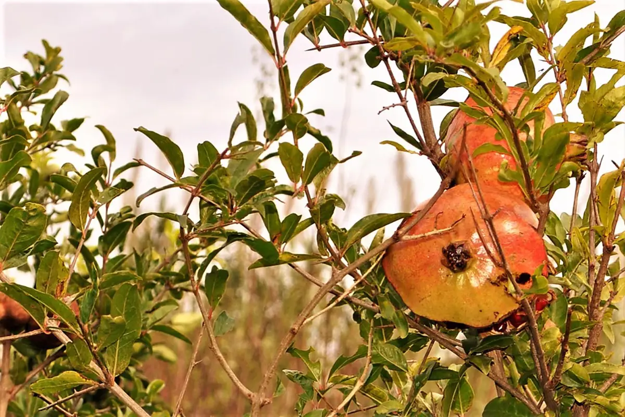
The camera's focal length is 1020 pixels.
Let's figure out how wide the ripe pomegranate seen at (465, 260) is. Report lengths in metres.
0.085 metres

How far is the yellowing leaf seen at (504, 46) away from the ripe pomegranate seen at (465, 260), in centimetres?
14.8 centimetres

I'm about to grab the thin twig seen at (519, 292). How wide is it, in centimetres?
0.3 centimetres

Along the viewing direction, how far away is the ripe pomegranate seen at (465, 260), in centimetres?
55.6 centimetres

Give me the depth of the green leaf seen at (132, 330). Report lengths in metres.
0.604 metres

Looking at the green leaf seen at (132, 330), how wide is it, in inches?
0.8 inches

